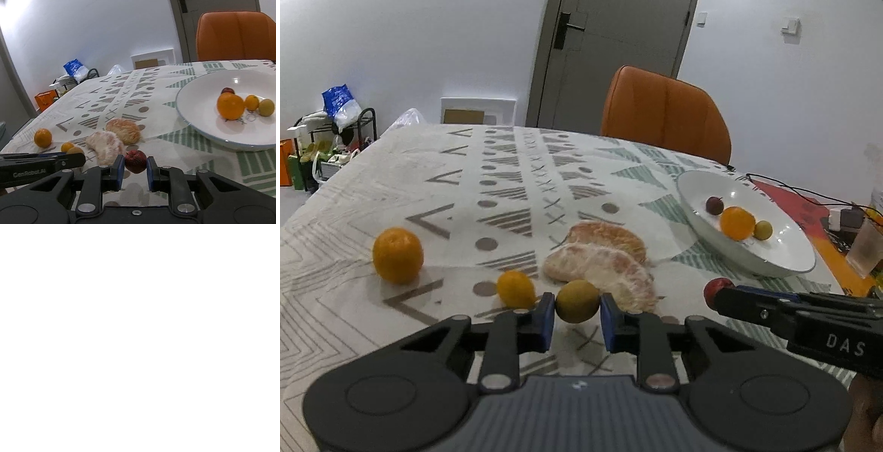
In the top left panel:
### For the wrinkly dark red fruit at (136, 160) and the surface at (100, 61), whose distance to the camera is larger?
surface at (100, 61)

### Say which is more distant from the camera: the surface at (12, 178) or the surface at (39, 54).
surface at (39, 54)

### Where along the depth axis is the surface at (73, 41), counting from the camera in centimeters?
186.7

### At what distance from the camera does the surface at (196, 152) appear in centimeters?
20.0

